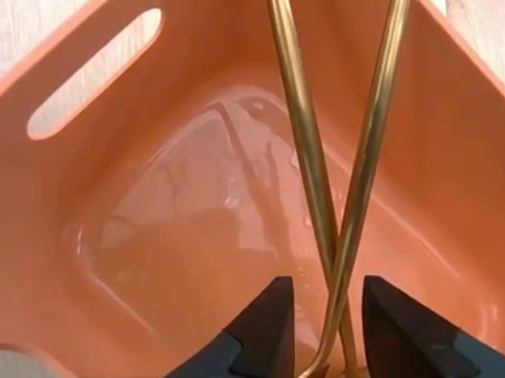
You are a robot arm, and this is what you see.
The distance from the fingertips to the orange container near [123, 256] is 10 centimetres.
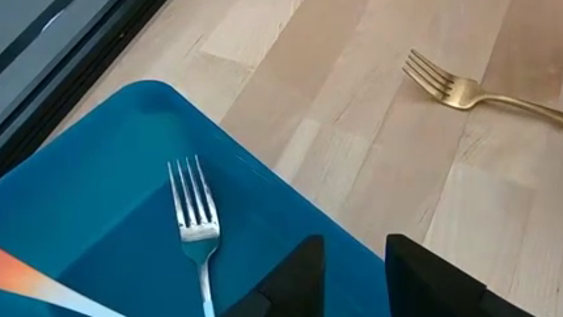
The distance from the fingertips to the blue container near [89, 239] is 18 centimetres.
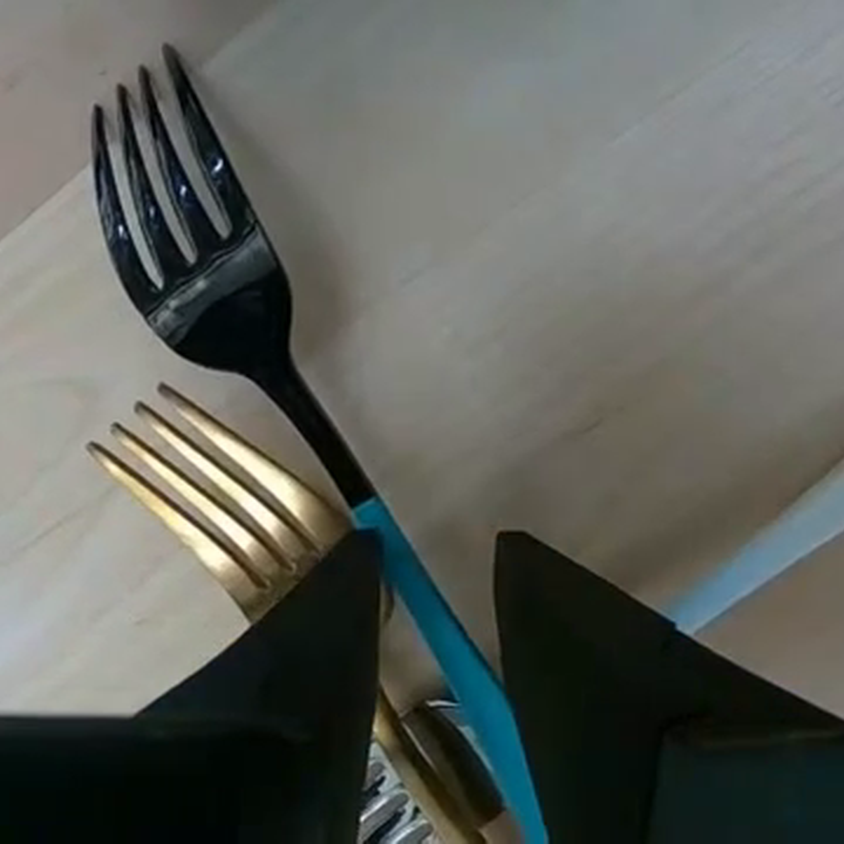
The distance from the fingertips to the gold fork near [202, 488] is 4 centimetres.
